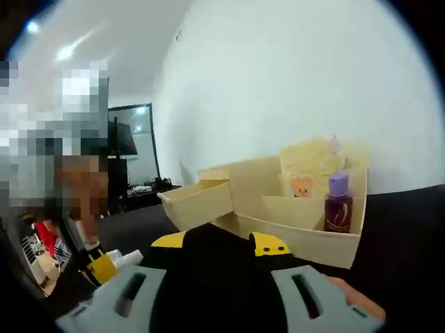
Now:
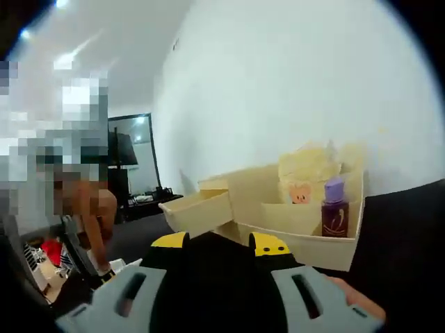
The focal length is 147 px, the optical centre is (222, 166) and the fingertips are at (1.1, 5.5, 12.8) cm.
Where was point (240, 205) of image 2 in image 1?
[240, 196]
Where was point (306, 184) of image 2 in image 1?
[308, 177]
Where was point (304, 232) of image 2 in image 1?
[305, 226]
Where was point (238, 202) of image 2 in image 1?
[238, 192]
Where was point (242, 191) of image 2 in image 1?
[242, 183]
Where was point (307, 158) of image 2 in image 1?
[310, 151]
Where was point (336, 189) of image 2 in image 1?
[341, 183]
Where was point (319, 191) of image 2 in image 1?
[322, 185]
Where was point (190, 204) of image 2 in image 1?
[189, 194]
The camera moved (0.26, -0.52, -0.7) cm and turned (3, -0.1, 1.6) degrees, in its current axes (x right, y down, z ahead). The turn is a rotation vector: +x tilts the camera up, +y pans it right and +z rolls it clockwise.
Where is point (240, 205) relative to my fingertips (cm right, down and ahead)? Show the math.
Match in image 1: (240, 196)
Lens distortion: small
With the camera's turn undone = (240, 196) rotated by (-3, 0.1, -1.6) degrees = (241, 204)
Disparity in x = 241 - 240 = 1 px, too small to triangulate
Depth by eye ≈ 27.2 cm
Right of the camera ≈ 3.4 cm
Down from the camera ≈ 7.4 cm
From the fingertips = (right, down, depth) - fingertips = (3.4, 7.4, 27.2) - (1.1, 5.5, 12.8) = (2.3, 1.9, 14.4) cm
If I closed now, would that point be between the fingertips? no
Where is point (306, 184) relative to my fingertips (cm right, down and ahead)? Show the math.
Match in image 1: (308, 177)
Lens distortion: too large to triangulate
Depth by eye ≈ 22.3 cm
Right of the camera ≈ 14.5 cm
Down from the camera ≈ 3.3 cm
From the fingertips = (right, down, depth) - fingertips = (14.5, 3.3, 22.3) - (1.1, 5.5, 12.8) = (13.4, -2.2, 9.5) cm
If I closed now, would that point be between the fingertips? no
